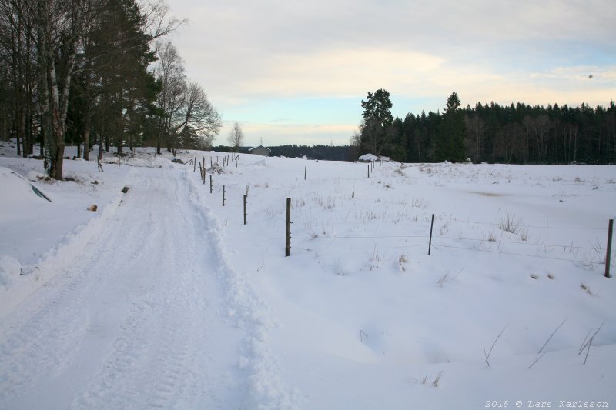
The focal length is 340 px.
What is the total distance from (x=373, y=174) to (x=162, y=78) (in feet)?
111

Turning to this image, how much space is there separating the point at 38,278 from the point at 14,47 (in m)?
17.5

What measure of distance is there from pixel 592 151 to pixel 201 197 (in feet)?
264

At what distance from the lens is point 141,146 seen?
54.4m

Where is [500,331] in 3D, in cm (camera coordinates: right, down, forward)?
(308, 204, 548)

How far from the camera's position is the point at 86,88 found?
21.2 m

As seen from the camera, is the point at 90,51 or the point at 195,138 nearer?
the point at 90,51

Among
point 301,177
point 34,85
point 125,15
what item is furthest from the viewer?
point 301,177

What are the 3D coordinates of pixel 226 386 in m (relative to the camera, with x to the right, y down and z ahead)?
(-0.90, 2.02, 3.80)

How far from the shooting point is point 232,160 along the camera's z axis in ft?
160

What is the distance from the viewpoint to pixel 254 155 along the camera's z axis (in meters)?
60.3

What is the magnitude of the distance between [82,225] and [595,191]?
2690 centimetres

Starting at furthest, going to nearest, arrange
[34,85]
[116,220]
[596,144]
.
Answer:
[596,144] → [34,85] → [116,220]

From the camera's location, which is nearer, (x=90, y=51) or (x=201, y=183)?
(x=90, y=51)

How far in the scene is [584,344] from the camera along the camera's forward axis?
5.18 meters

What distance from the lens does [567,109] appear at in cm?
7512

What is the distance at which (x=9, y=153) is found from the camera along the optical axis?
3194cm

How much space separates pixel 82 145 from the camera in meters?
45.9

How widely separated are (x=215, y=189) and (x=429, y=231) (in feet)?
48.7

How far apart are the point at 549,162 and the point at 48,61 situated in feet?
258

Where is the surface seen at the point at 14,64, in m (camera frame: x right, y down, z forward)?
(-17.12, -8.21, 19.92)

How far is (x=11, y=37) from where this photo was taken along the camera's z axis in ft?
64.3

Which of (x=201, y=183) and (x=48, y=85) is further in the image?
(x=201, y=183)
